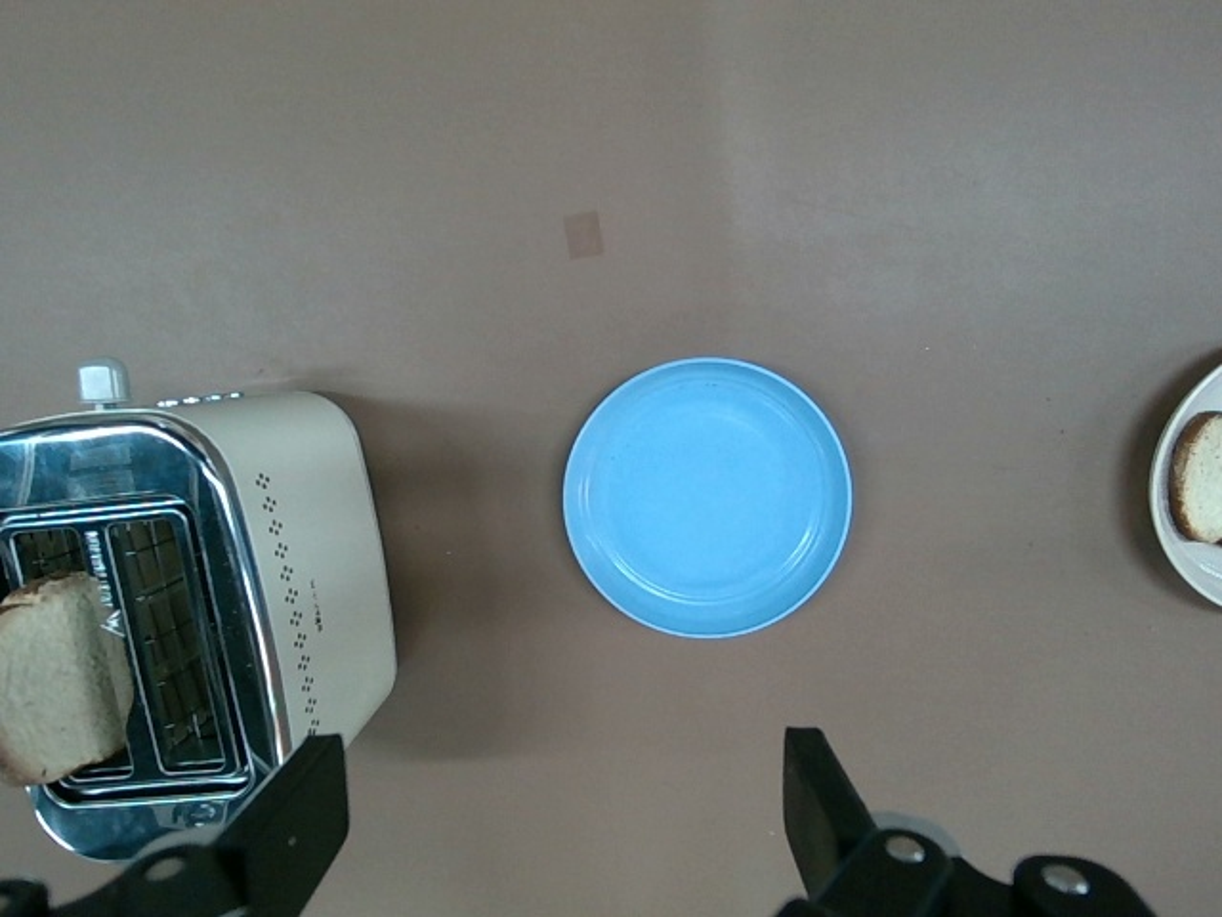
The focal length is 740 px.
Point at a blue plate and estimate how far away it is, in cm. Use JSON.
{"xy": [707, 476], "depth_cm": 52.5}
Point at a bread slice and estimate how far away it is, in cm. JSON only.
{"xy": [65, 677], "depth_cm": 37.9}
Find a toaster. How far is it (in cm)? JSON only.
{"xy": [218, 516], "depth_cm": 36.9}
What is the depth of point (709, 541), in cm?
53.3
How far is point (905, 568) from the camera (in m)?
0.534
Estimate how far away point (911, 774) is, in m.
0.561
